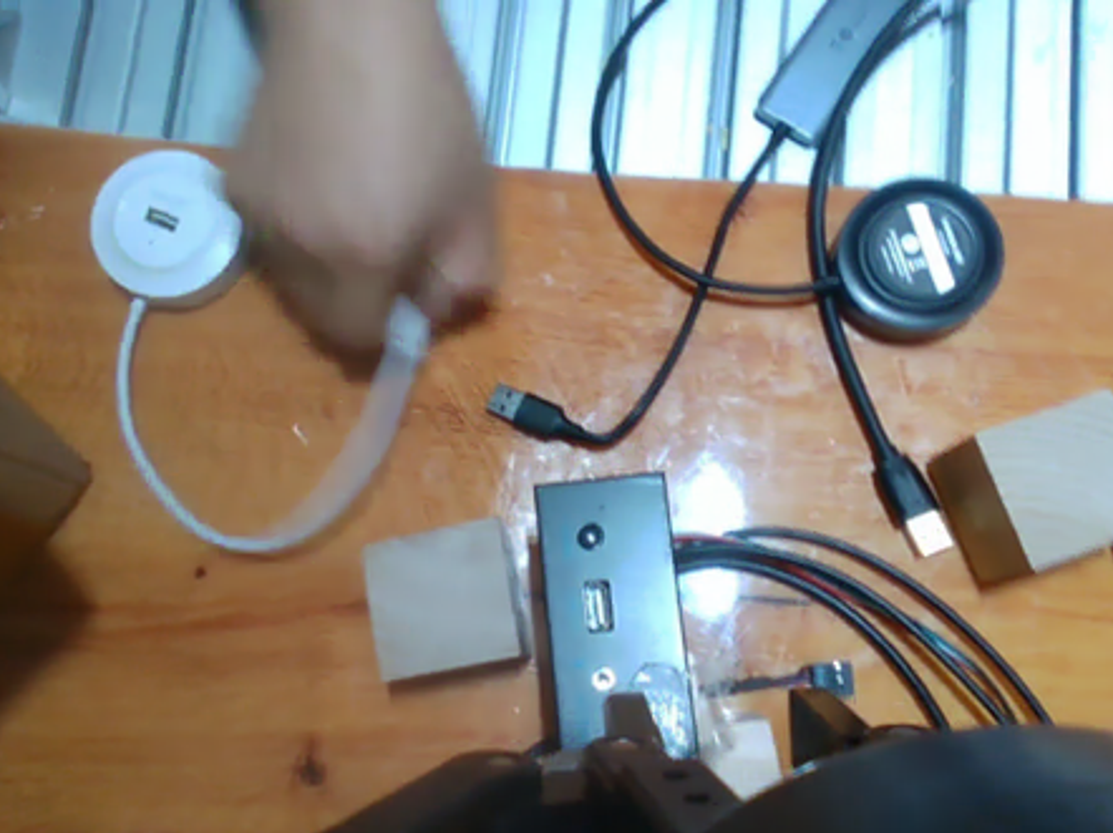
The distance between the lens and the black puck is 17 inches.
